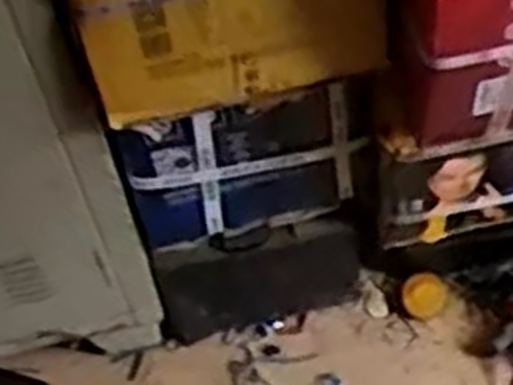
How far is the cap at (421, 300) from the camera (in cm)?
103.7
